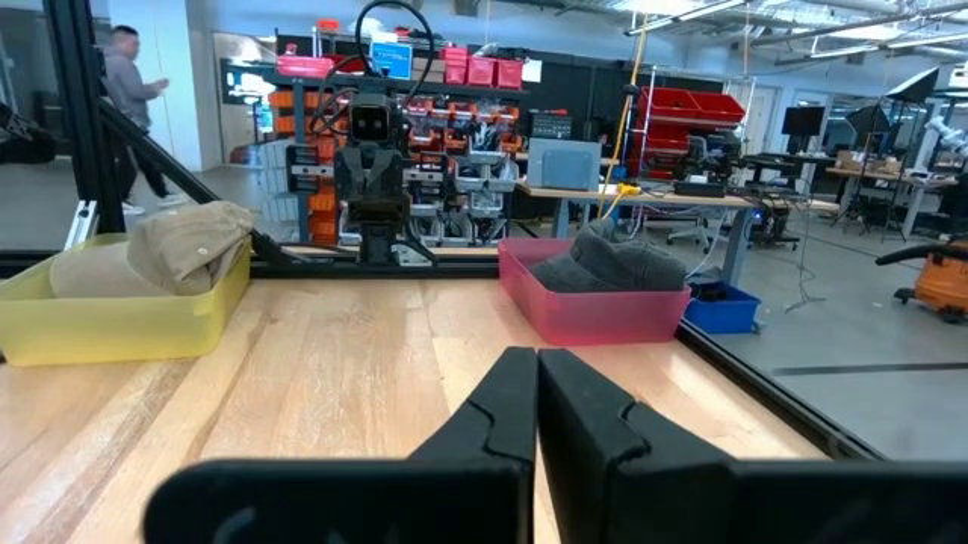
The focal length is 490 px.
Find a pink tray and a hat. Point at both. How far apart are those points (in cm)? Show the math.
Pink tray: pixel (583, 318), depth ≈ 55.6 cm
Hat: pixel (176, 256), depth ≈ 49.3 cm
Gap across the image ≈ 43.1 cm
Depth gap = 55.6 − 49.3 = 6.3 cm
Distance = √(gap across the image² + depth gap²) = √(43.1² + 6.3²) = 43.6 cm
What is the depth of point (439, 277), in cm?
77.1
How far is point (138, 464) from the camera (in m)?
0.34
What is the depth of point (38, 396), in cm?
40.4
